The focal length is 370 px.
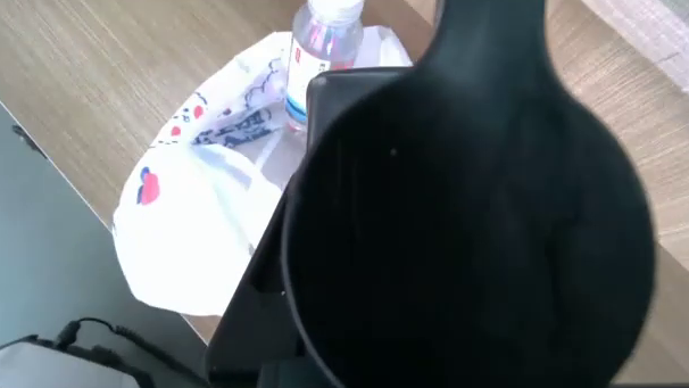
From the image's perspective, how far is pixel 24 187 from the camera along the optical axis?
3.154 ft

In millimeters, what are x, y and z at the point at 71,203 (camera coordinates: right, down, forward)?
(-726, 24, 974)

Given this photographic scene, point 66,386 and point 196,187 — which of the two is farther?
point 66,386

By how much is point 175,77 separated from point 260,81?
0.107m

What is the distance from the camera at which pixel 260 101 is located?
1.229 ft

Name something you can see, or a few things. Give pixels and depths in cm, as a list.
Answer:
- bottle (322, 40): 31.5 cm
- bag (197, 187): 27.5 cm

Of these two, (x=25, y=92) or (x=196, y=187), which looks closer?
(x=196, y=187)

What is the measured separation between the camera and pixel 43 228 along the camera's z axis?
94.2 cm

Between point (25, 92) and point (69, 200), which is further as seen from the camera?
point (69, 200)

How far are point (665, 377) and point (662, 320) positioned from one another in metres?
0.064

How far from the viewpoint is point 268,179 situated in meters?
0.293

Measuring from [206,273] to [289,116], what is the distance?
0.576 feet

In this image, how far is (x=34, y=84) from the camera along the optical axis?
1.236 ft

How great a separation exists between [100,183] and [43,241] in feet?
2.593

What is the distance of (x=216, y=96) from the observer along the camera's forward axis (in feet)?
1.170

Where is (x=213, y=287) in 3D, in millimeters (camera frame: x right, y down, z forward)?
(-100, 71, 281)

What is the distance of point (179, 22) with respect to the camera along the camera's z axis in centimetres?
42.9

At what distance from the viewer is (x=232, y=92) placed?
0.365 metres
